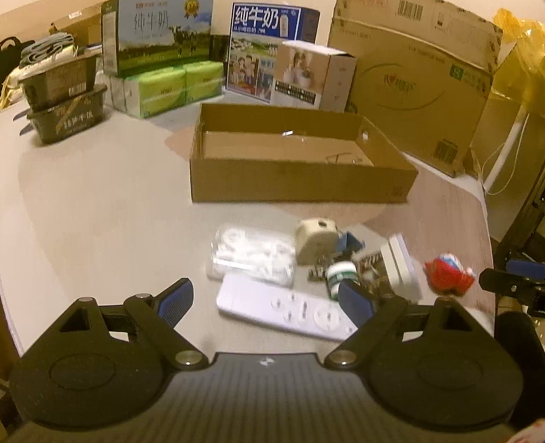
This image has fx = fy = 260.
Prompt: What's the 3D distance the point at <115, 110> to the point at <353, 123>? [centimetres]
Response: approx 58.5 centimetres

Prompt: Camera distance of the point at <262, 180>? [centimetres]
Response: Somewhere near 32.4 centimetres.

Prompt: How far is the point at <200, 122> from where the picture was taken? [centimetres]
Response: 39.1 centimetres.

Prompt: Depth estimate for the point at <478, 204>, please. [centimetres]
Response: 45.6 centimetres, roughly.

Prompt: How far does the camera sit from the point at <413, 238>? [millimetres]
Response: About 347 millimetres from the camera.

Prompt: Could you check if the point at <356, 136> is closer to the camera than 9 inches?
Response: No

